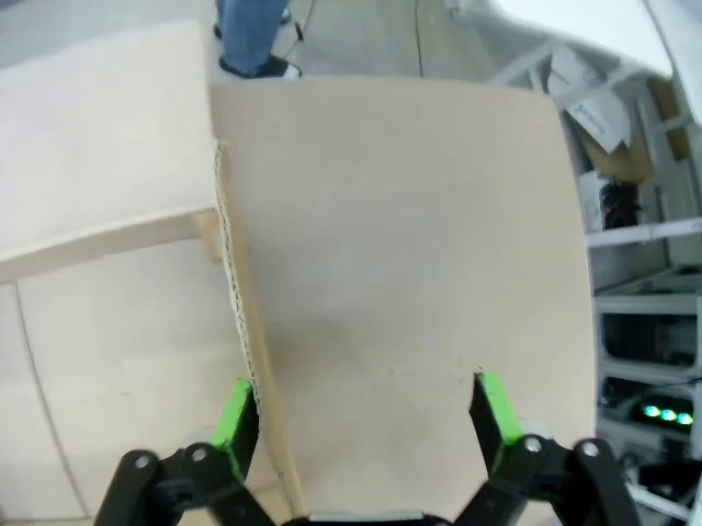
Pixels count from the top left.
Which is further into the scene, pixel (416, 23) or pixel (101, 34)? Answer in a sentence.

Of pixel (416, 23) and pixel (101, 34), the more remote from the camera is pixel (416, 23).

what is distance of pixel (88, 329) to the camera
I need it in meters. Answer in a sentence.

The depth of pixel (88, 329) is 0.294m.

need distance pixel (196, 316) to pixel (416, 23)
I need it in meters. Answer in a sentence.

distance from pixel (196, 316) to pixel (416, 23) is roughly 1.525m

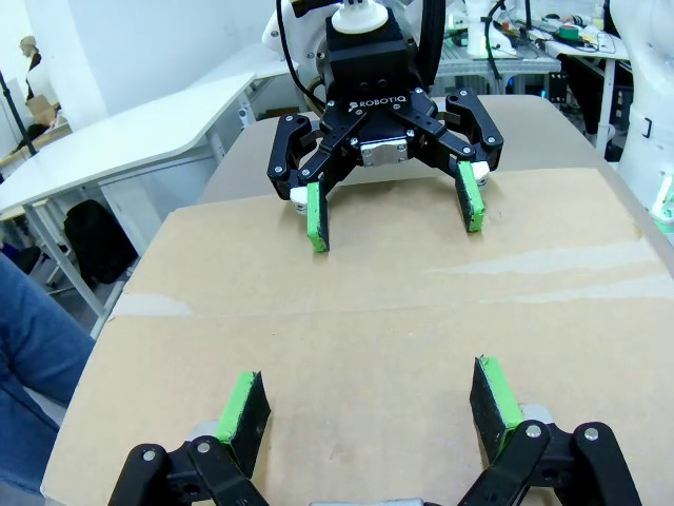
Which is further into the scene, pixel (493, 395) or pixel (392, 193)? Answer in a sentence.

Of pixel (493, 395) and pixel (392, 193), the more remote from the camera is pixel (392, 193).

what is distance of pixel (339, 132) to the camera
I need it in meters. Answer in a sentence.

The depth of pixel (339, 132) is 0.258m.

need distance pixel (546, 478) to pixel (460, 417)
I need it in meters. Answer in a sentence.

distance from pixel (546, 478) to pixel (460, 417) is roughly 0.059m

